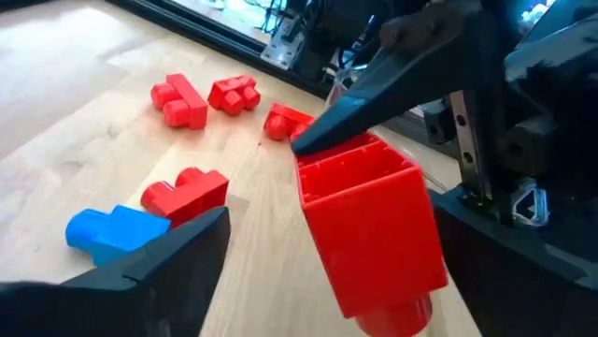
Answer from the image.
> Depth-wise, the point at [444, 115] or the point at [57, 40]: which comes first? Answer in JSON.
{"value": "point at [444, 115]"}
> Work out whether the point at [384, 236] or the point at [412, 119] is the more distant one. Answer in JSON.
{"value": "point at [412, 119]"}
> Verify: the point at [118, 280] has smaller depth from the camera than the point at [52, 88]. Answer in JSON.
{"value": true}
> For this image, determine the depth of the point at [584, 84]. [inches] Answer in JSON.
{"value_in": 4.8}
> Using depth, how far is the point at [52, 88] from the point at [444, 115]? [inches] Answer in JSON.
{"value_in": 14.2}
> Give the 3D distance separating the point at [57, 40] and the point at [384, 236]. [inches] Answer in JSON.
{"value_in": 17.9}
